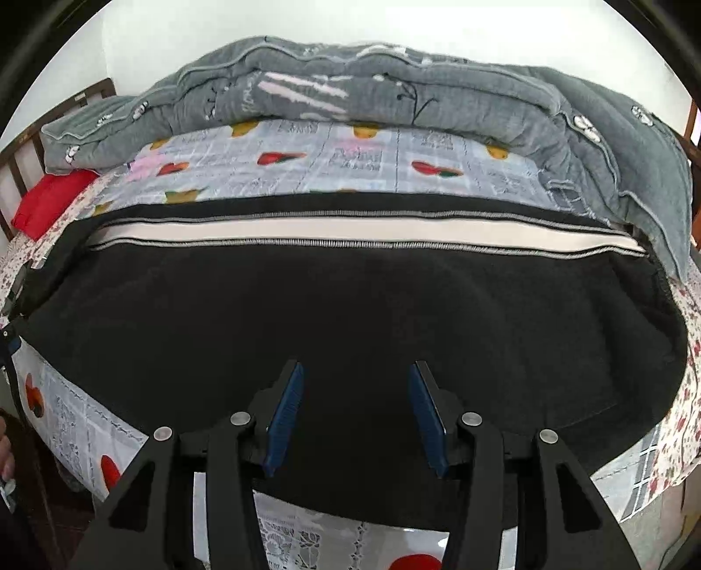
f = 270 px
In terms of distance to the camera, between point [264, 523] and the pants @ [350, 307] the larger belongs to the pants @ [350, 307].
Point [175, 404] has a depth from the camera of 14.6 cm.
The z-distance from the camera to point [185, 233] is 24.7 cm.
